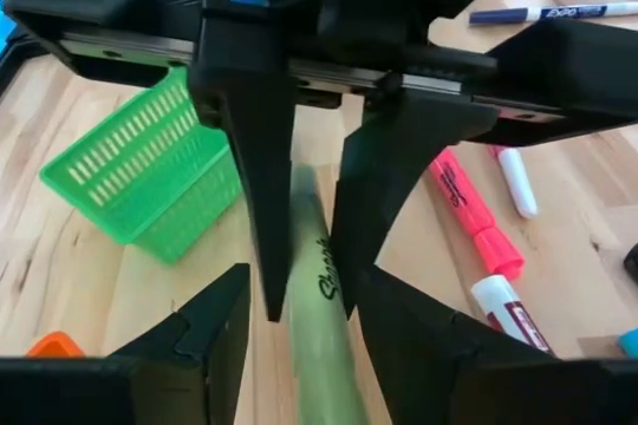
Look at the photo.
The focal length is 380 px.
What's the forward offset of the pink marker at <502, 260> from the fingertips along the tool axis, in mm?
=> ~89 millimetres
Looking at the image, how far left or right of the fingertips is the pink marker at <502, 260>, in mm?
=> right by 115 millimetres
